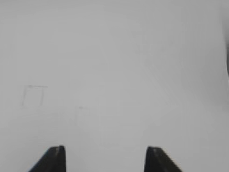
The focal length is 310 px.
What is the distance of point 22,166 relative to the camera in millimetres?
289

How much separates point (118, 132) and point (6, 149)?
111mm

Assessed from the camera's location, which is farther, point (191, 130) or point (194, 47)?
point (194, 47)

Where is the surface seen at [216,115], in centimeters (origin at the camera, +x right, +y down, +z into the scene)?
(11.0, 3.2, 34.6)

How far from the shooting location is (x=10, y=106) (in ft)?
1.097

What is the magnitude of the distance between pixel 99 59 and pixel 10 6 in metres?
0.173

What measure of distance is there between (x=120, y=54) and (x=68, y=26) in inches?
3.57

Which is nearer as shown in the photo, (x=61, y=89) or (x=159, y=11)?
(x=61, y=89)

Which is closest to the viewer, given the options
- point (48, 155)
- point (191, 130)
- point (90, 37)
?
point (48, 155)

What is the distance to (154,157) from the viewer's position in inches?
4.22

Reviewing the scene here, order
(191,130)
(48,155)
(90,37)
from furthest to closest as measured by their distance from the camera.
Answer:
(90,37)
(191,130)
(48,155)

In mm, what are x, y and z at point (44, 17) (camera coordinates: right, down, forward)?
(-101, -99, 449)

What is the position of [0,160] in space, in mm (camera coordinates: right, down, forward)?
(-106, 70, 291)

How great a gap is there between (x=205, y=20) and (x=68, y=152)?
292mm

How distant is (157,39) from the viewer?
1.409 feet

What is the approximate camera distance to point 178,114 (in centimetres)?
34.4

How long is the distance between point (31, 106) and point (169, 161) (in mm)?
257

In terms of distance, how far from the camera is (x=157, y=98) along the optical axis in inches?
14.09

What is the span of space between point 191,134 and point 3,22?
294 mm

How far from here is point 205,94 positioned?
0.367m

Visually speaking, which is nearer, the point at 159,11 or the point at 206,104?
the point at 206,104

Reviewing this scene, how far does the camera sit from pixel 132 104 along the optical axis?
1.145 ft

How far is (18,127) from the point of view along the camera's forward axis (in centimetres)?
31.7
